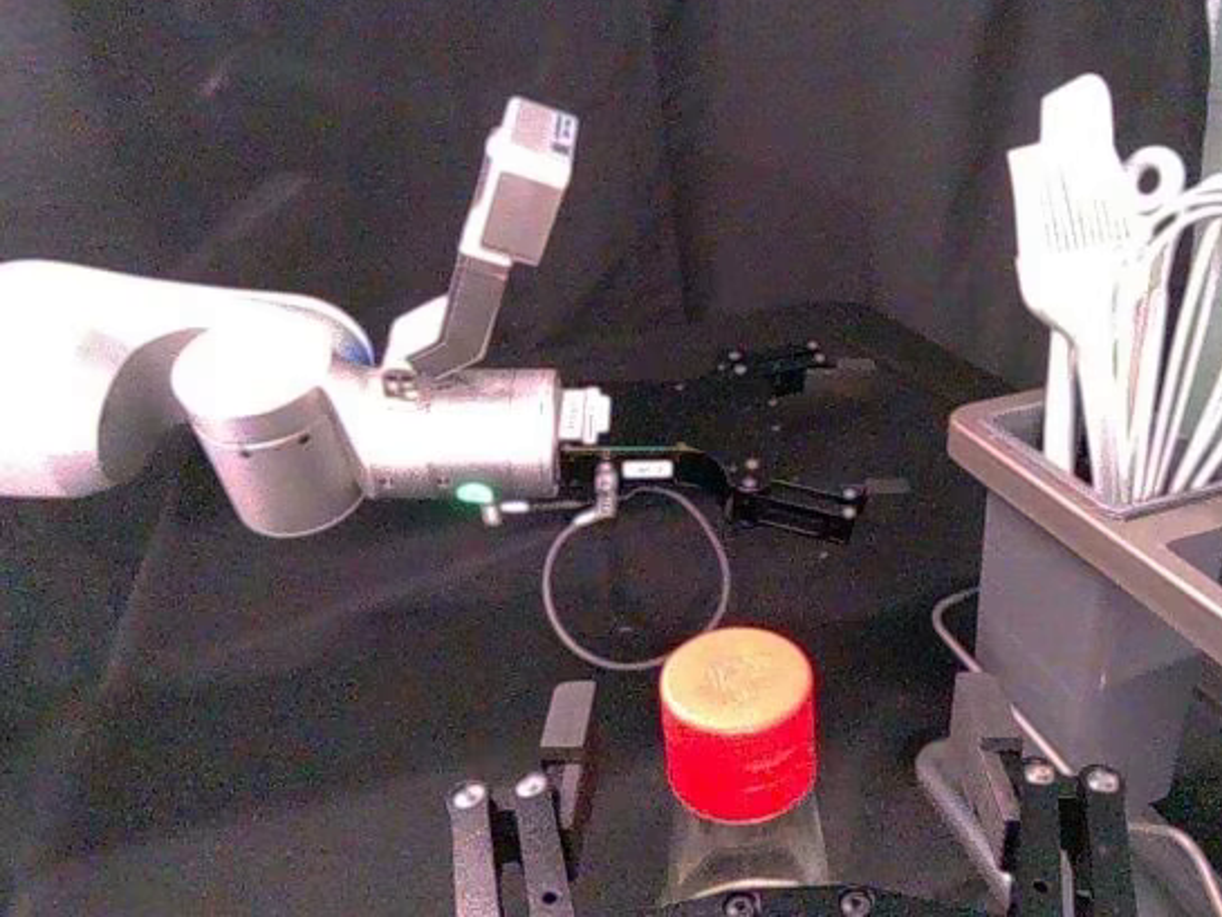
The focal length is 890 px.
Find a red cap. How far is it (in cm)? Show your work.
Position in the image: (738, 725)
Edges: (738, 626), (738, 823)
Span in the image = 823 - 626 = 197 px
True span ≈ 3.6 cm
Distance = focal length * true span / span in the image = 890 * 3.6 / 197 = 16.3 cm
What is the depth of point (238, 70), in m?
0.668
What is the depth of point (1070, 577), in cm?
25.4
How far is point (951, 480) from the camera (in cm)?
55.4
